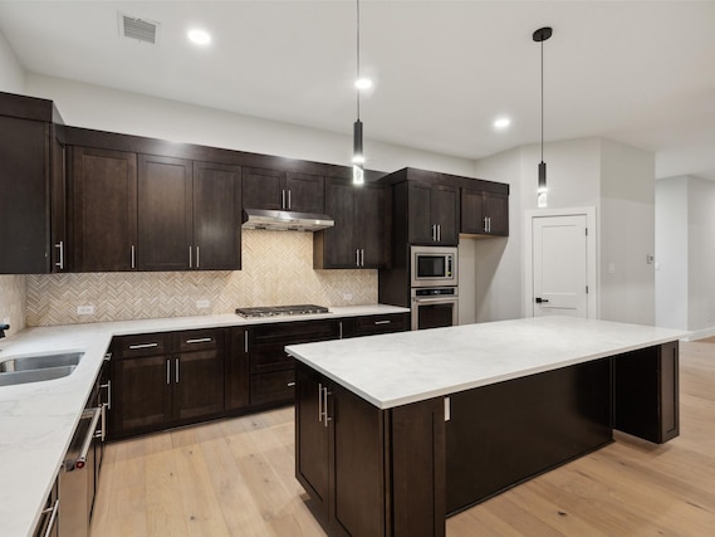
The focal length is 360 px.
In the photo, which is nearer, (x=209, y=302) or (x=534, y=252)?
(x=209, y=302)

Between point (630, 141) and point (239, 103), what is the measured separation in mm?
5131

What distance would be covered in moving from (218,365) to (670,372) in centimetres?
366

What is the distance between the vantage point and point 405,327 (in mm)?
4339

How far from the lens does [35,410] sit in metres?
1.30

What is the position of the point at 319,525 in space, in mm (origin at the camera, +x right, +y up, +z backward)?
(-212, -1419, -2012)

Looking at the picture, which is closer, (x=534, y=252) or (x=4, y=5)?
(x=4, y=5)

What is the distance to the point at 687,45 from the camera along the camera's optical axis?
294 cm

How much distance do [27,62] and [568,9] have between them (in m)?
4.14

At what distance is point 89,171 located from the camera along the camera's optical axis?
2972 mm

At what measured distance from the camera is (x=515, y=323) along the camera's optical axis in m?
3.19

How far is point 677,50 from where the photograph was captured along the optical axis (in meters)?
3.00

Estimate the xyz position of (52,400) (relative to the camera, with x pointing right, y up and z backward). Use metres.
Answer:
(-1.21, -0.52, -1.39)

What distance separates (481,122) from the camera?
4377 mm

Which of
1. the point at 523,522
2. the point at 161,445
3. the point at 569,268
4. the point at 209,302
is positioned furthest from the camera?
the point at 569,268

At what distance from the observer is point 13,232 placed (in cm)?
238

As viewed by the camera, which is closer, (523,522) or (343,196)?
(523,522)

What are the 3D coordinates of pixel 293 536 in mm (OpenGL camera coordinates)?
(-344, -1422, -1926)

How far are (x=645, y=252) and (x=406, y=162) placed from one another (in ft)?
12.3

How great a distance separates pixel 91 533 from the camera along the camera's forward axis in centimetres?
189

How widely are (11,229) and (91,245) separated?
2.02 ft

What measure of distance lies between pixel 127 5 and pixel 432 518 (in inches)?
134

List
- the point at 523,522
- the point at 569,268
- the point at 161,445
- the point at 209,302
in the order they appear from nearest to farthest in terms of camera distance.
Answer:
the point at 523,522 < the point at 161,445 < the point at 209,302 < the point at 569,268
